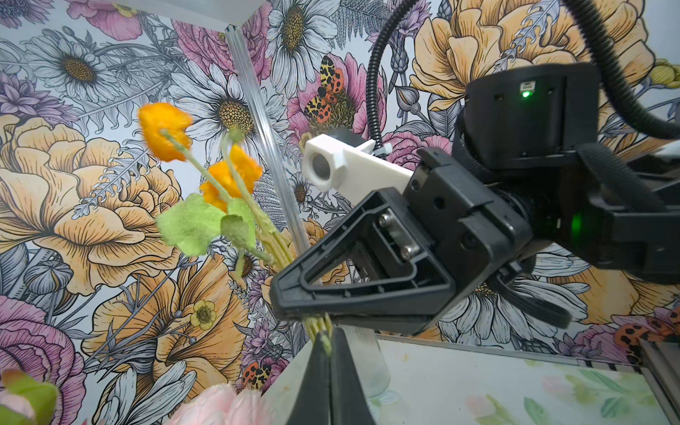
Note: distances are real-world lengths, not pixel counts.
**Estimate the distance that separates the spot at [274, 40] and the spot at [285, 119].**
roughly 20.4 cm

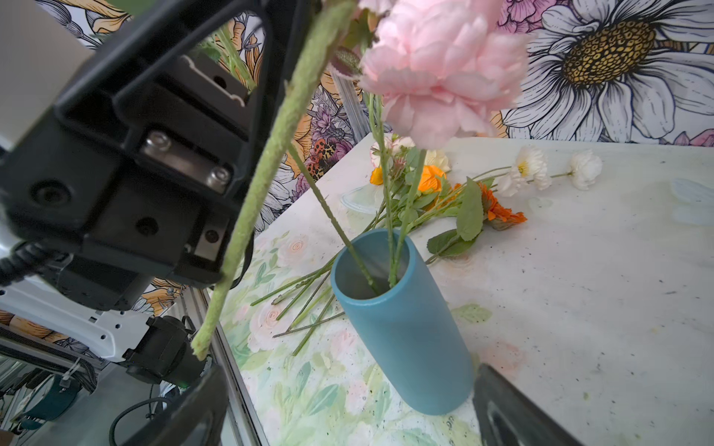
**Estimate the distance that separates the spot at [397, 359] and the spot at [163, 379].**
roughly 41.1 cm

